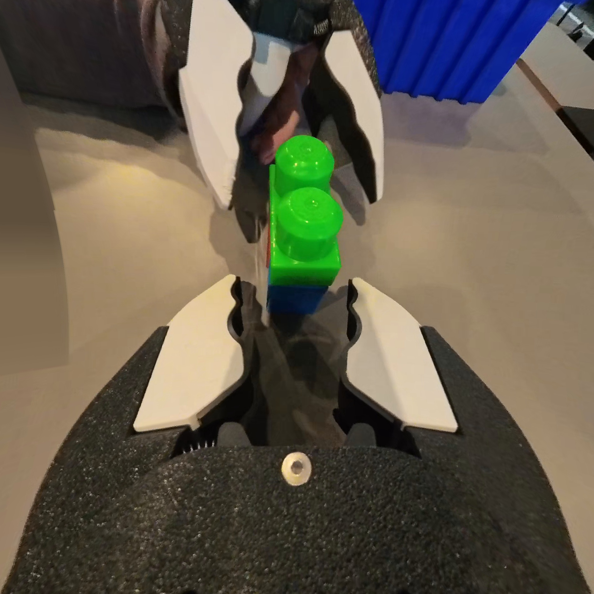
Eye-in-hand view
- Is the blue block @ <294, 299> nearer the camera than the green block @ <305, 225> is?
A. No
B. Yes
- A. No
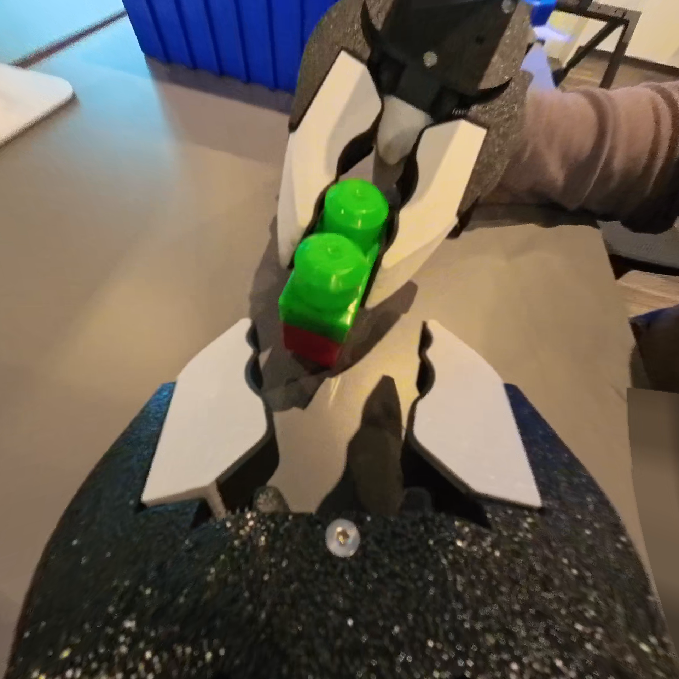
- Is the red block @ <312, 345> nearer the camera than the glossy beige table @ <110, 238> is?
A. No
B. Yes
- B. Yes
